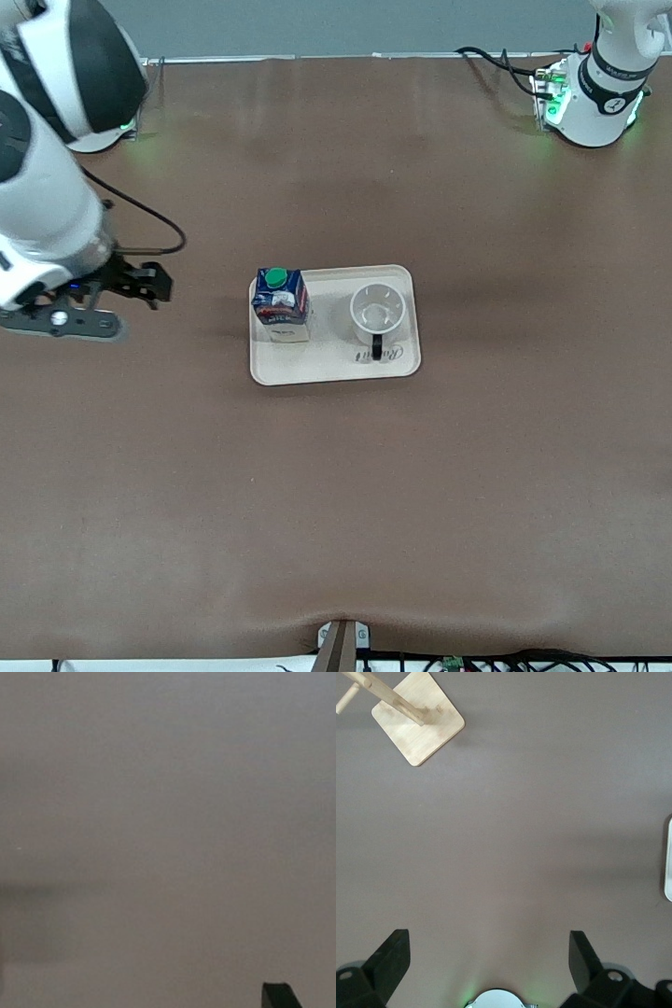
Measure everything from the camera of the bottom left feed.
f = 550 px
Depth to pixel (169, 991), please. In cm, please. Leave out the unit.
55.7
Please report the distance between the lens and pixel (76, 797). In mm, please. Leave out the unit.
493
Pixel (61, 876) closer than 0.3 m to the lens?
no
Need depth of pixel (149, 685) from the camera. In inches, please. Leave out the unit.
18.8
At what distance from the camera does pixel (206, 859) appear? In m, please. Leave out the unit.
0.527
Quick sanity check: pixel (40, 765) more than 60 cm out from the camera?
no
